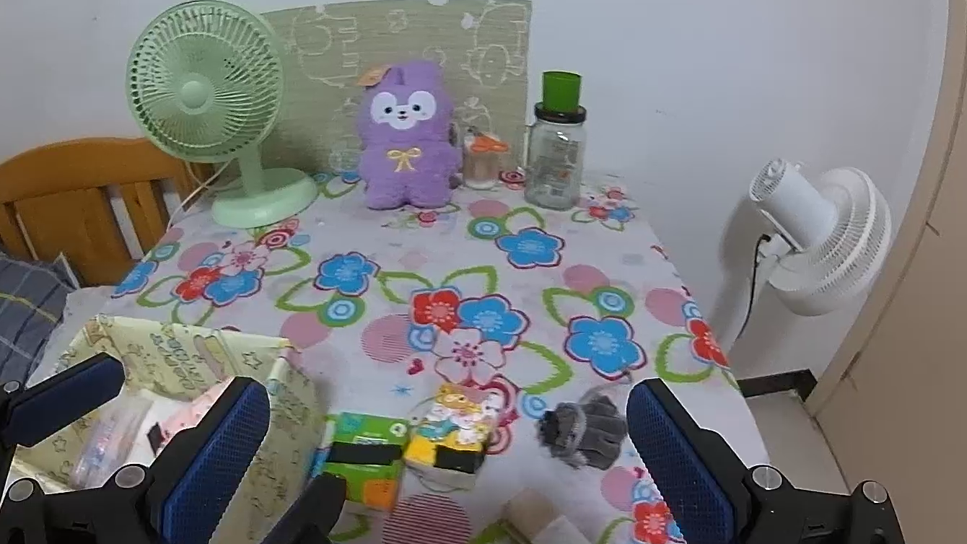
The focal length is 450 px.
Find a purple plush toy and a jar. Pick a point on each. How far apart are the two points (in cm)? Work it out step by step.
Purple plush toy: at (408, 137), depth: about 59.7 cm
Jar: at (556, 151), depth: about 57.9 cm
Offset across the image: about 20.3 cm
Depth offset = 59.7 - 57.9 = 1.8 cm
Straight-line distance = sqrt(offset across the image^2 + depth offset^2) = sqrt(20.3^2 + 1.8^2) = 20.4 cm
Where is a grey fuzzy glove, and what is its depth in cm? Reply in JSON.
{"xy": [584, 427], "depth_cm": 28.4}
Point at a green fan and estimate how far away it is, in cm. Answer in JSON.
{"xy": [213, 108], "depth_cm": 46.3}
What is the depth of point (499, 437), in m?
0.324
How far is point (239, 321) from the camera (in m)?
0.435
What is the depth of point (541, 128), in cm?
57.6
